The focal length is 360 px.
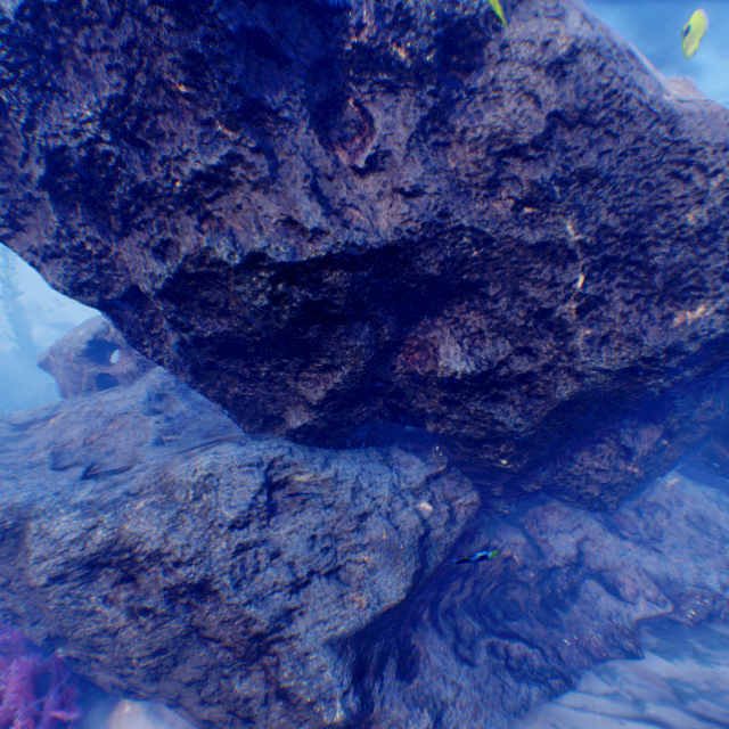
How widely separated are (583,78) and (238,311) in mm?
3807

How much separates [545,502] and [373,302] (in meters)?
5.48

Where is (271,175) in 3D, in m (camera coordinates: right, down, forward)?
(-0.84, -1.71, 3.31)

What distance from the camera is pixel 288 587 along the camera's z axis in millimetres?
4086

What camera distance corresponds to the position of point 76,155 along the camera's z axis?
325 cm

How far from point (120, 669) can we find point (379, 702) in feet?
10.5

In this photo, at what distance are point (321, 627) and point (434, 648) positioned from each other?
190 cm

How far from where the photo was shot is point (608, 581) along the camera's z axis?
6.22 meters

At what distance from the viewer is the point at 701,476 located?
27.4 feet

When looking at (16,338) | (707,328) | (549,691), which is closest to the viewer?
(707,328)

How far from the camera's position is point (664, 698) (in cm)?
457

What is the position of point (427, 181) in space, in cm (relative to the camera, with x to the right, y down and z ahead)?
(61, -178, 354)

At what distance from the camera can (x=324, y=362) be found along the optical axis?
160 inches

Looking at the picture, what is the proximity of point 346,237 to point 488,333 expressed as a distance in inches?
71.7

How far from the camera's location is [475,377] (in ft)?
13.0

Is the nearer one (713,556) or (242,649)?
(242,649)

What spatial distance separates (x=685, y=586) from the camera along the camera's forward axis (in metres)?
6.07

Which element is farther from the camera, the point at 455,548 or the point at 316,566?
the point at 455,548

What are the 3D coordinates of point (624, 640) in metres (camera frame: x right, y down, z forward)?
(4.00, 4.24, 5.60)

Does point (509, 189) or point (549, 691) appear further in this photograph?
point (549, 691)

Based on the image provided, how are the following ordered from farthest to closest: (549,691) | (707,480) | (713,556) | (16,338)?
(16,338) > (707,480) > (713,556) > (549,691)

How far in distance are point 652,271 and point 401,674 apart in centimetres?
545

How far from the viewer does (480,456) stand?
15.9 ft
